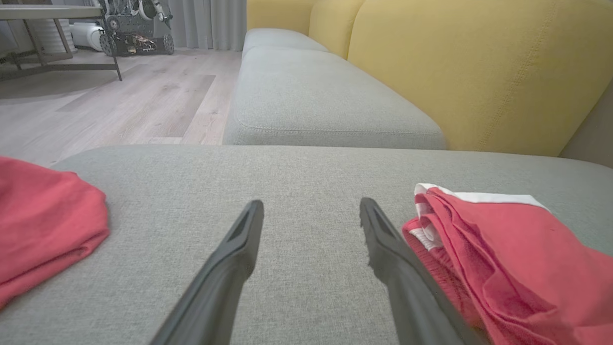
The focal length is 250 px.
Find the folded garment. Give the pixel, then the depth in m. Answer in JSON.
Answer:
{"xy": [515, 254], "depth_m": 0.159}

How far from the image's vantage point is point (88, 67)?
1.860 meters

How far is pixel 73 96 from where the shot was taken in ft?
4.797

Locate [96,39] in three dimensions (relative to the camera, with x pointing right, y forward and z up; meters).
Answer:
(-2.133, 2.462, 1.355)

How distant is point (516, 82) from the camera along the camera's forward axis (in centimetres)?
52.1

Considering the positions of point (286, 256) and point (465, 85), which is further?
point (465, 85)

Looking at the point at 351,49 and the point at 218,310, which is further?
the point at 351,49

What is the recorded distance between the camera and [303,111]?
578mm

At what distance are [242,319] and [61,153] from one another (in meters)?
1.242

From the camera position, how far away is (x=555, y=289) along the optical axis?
5.23 inches

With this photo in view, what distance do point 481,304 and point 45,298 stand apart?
282 millimetres

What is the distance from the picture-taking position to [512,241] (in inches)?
6.68

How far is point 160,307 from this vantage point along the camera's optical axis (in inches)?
6.30

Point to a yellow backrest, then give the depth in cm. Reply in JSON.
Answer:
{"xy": [480, 69], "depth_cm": 58.7}

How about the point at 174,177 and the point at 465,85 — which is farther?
the point at 465,85

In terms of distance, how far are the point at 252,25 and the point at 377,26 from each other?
1860 mm

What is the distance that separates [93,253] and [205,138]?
1.060 meters

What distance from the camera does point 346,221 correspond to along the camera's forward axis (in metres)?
0.239

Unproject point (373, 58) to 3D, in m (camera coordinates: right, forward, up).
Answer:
(0.310, 1.147, 0.525)
